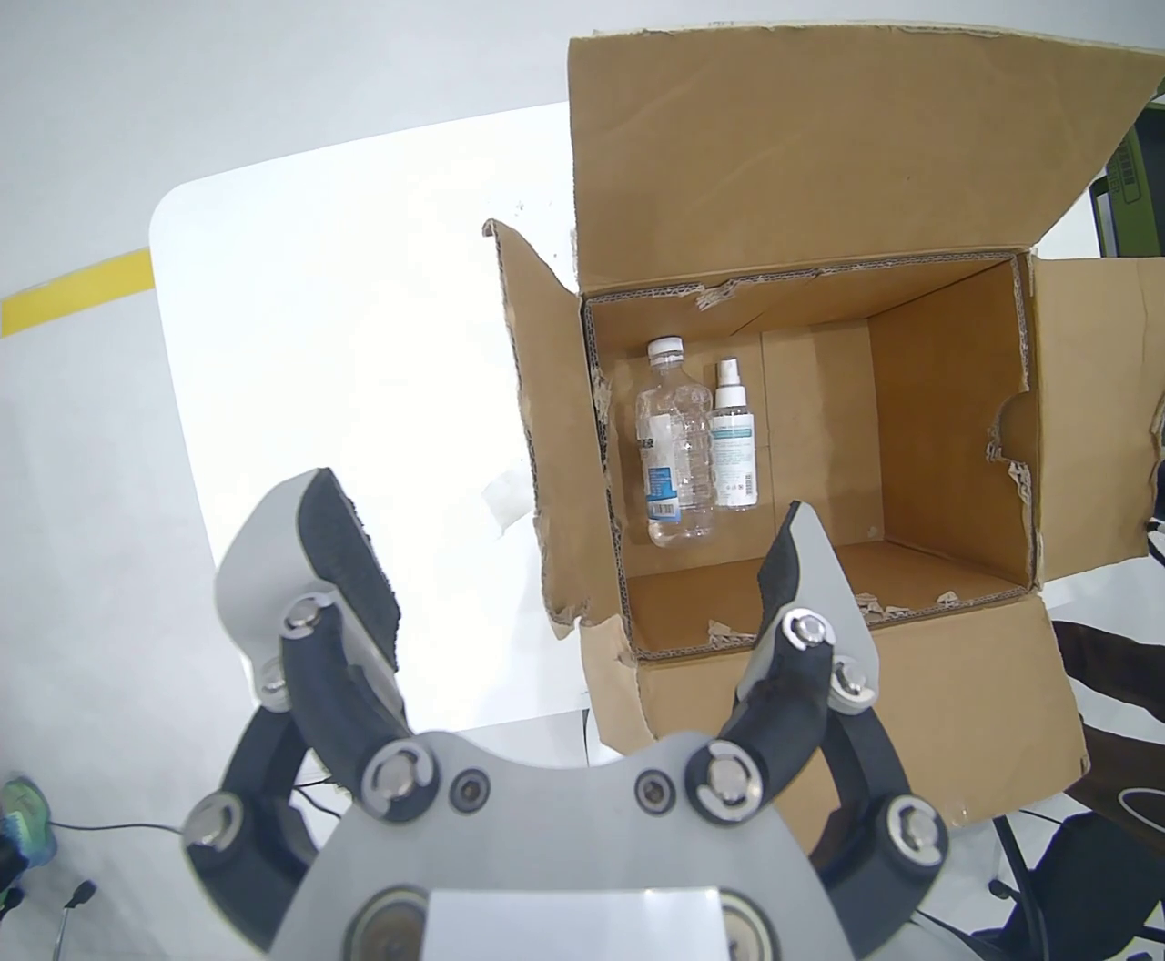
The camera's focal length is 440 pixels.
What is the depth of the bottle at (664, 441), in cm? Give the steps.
Physical span ~ 6.4 cm
Edges: (638, 442), (709, 441)
Span in pixels = sqrt((709 - 638)**2 + (442 - 441)**2) = 71 px
Distance from the camera = focal length * physical span / span in pixels = 440 * 6.4 / 71 = 39.7 cm
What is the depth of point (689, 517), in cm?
39.9
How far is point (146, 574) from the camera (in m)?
1.03
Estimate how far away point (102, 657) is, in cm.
103.3
